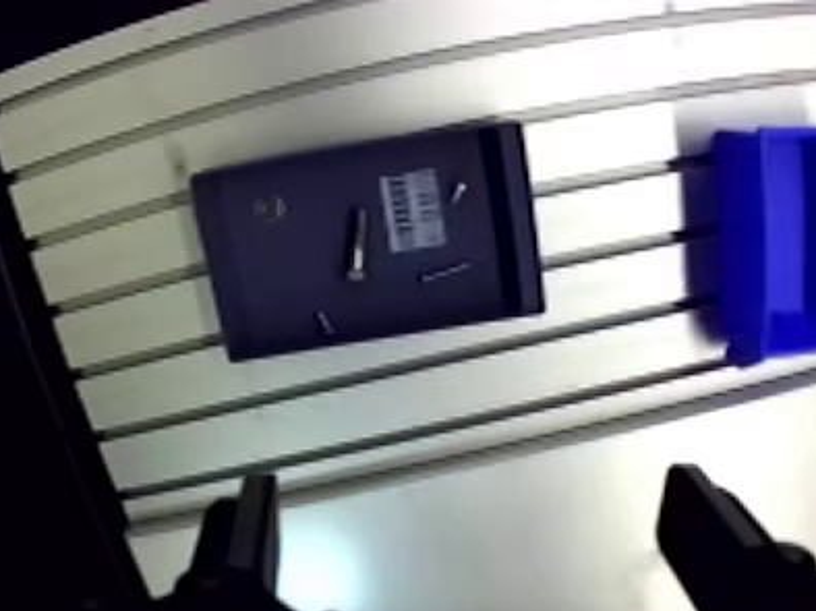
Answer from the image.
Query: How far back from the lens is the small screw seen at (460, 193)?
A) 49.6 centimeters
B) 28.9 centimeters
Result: A
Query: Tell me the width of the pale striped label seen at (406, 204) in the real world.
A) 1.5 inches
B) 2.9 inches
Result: A
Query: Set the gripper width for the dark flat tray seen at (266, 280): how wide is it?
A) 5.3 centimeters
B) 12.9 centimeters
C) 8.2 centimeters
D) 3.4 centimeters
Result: B
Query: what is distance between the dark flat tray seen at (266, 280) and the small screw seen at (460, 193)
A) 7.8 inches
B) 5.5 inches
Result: B
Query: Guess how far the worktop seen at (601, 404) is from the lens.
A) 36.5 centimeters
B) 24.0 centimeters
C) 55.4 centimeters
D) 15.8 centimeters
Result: C
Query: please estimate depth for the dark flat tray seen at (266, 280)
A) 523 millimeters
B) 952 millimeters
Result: A
